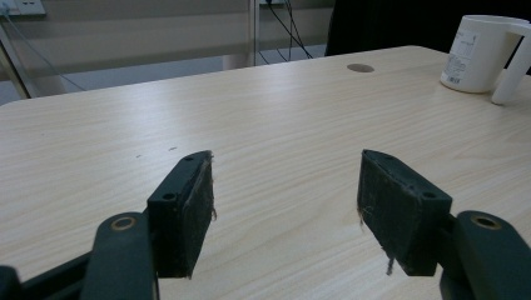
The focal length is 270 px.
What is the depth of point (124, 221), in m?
0.067
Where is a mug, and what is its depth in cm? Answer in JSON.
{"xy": [477, 53], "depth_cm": 36.8}
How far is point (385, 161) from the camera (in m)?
0.089
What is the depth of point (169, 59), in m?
1.385
